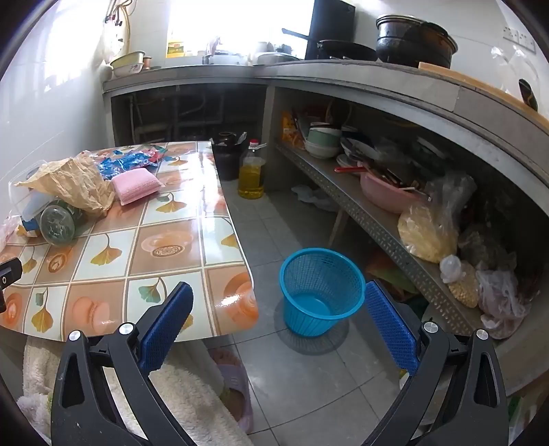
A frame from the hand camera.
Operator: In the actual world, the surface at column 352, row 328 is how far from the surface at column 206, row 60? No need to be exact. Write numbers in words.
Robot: Two hundred one centimetres
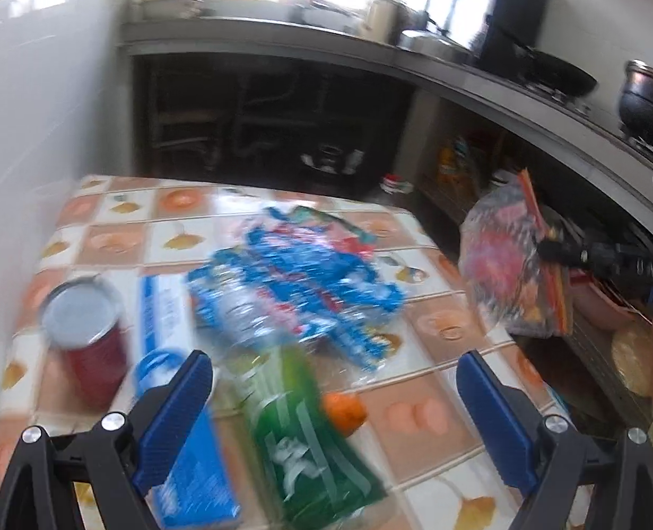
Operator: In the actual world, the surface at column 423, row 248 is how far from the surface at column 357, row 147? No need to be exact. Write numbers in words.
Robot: One hundred eleven centimetres
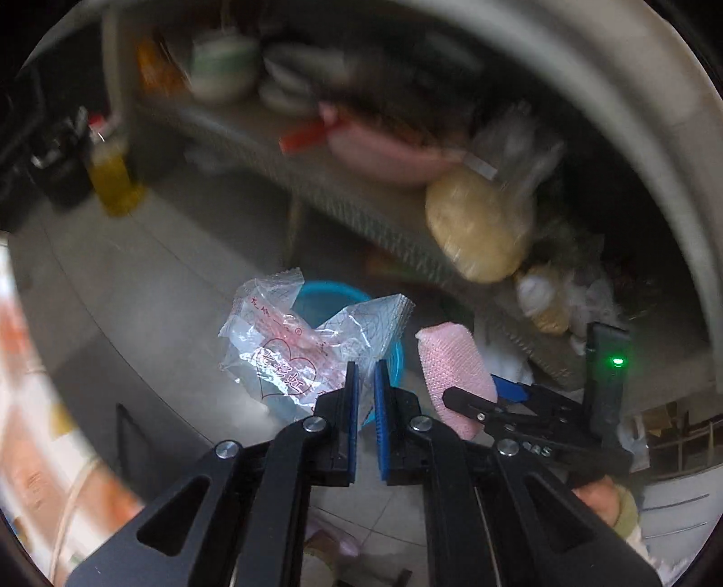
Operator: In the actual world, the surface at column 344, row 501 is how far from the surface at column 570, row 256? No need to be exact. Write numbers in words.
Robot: Seventy-three centimetres
